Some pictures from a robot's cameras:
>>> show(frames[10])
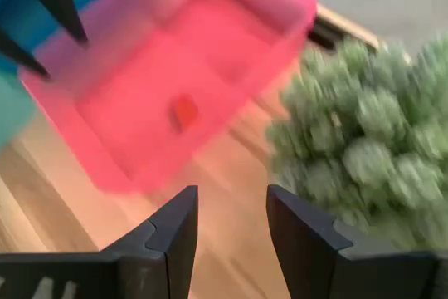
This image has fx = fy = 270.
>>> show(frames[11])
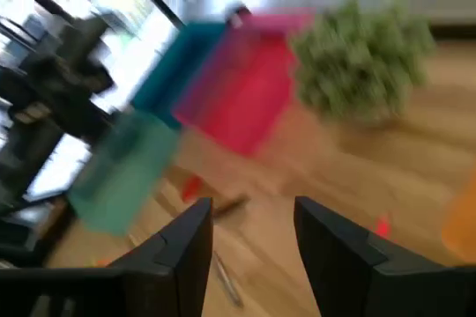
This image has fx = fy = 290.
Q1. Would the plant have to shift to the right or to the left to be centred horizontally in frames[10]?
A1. Left.

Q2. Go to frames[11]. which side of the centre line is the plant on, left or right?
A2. Right.

